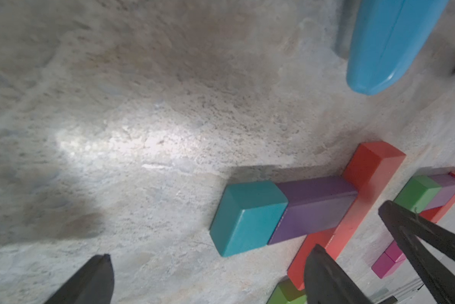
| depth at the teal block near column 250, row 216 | 11 cm |
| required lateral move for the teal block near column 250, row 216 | Right |
